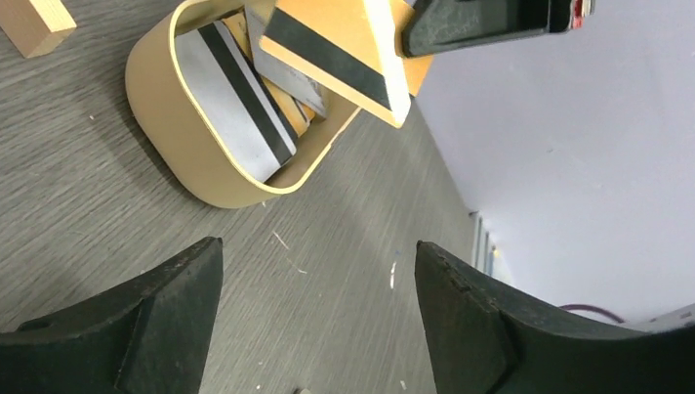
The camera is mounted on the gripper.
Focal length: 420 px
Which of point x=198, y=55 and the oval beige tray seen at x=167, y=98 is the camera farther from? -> point x=198, y=55
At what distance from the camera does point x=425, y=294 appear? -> about 136 millimetres
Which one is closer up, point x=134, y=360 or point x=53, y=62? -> point x=134, y=360
